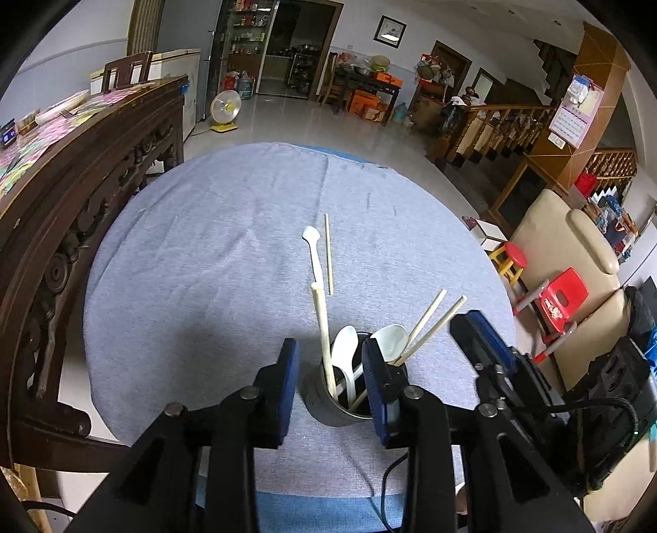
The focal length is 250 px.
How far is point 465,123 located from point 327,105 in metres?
2.304

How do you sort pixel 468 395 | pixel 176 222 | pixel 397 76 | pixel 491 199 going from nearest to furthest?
pixel 468 395, pixel 176 222, pixel 491 199, pixel 397 76

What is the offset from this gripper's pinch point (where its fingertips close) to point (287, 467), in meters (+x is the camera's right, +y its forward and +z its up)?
(-0.044, 0.090, -0.171)

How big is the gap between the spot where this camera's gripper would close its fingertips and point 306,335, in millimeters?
205

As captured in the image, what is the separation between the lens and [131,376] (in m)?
0.226

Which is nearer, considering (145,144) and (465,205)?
(145,144)

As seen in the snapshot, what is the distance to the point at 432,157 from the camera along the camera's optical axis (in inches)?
113.67

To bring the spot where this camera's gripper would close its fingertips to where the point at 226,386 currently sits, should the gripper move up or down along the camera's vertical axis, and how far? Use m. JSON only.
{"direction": "down", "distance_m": 0.089}

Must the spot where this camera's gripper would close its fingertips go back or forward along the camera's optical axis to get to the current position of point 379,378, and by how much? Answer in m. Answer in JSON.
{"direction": "back", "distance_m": 0.041}

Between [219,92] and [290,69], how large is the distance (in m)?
1.994

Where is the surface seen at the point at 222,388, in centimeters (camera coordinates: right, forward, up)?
(-12.3, 25.8, -12.6)

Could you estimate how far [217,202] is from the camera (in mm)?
450

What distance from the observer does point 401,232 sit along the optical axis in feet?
1.750

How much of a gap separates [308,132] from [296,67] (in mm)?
2486

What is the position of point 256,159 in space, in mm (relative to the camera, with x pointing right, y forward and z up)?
(-185, 587, 318)

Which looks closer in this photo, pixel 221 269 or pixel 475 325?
pixel 475 325

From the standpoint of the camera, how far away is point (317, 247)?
1.434 feet

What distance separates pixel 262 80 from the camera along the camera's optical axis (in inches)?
137.32

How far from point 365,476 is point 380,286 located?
29.5 cm

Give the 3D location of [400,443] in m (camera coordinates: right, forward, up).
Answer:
(0.023, 0.065, -0.051)

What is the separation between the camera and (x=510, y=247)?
4.980 ft

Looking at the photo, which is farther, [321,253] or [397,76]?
[397,76]

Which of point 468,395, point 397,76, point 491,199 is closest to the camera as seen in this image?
point 468,395

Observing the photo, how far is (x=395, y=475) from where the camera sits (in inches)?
9.23

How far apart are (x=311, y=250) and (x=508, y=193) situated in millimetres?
2332

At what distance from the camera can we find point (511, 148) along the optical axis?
2.482m

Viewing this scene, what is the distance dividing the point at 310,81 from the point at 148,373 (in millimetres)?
4956
